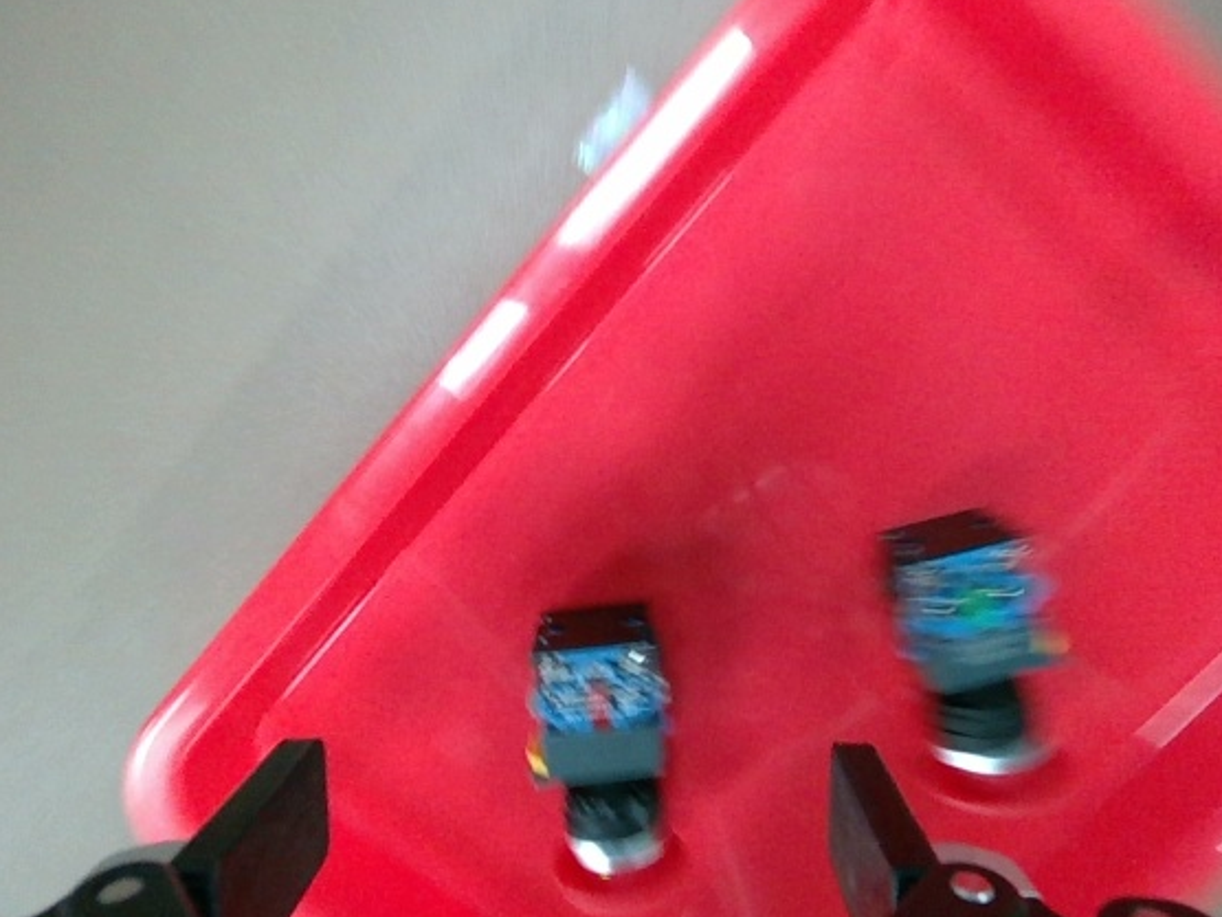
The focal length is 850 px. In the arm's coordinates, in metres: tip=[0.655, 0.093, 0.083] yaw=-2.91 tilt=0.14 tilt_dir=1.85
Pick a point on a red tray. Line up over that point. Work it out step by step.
Red tray: at (948, 242)
Spot straight below the gripper: (597, 582)
Offset right in the image ≈ 0.096 m
Offset up in the image ≈ 0.095 m
Image right, in the arm's axes = (cos(yaw), sin(yaw)) = (cos(-2.91), sin(-2.91)) = (-0.973, -0.230)
Image up, in the arm's axes = (-sin(yaw), cos(yaw)) = (0.230, -0.973)
Move = offset right × image right + offset up × image up = 0.096 × (-0.973, -0.230) + 0.095 × (0.230, -0.973) = (-0.072, -0.115) m
New position = tip + move = (0.655, 0.093) + (-0.072, -0.115) = (0.583, -0.022) m
Length of the move = √((-0.072)² + (-0.115)²) = 0.136 m
Lined up before moving (within 0.02 m)? 0.136 ≥ 0.02, so no
